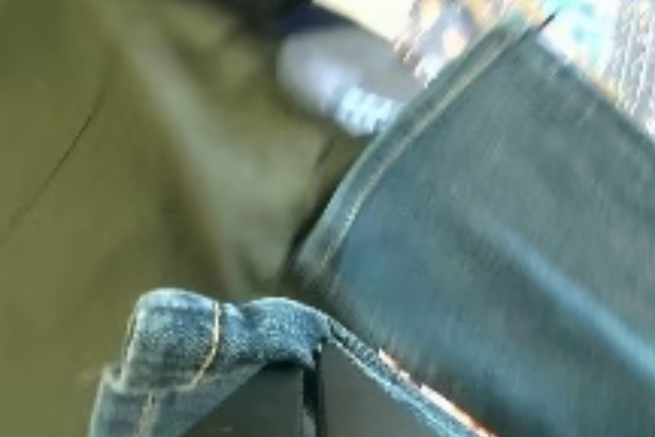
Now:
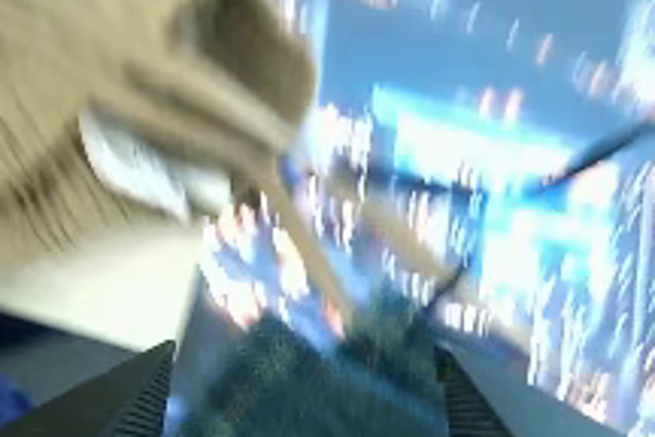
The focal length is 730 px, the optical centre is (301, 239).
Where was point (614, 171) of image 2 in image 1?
out of view
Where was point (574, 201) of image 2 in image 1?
out of view
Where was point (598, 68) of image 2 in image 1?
out of view
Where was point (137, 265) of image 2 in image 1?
out of view
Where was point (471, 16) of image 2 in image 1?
out of view
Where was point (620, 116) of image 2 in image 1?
out of view
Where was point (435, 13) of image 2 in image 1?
out of view
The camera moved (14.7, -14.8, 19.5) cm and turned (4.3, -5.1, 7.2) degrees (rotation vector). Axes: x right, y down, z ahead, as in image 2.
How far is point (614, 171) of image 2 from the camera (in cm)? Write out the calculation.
Same point in image 1: out of view, so can't triangulate
Depth by eye: about 30.7 cm
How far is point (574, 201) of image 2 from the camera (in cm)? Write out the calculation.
Same point in image 1: out of view, so can't triangulate
Depth by eye: about 30.4 cm
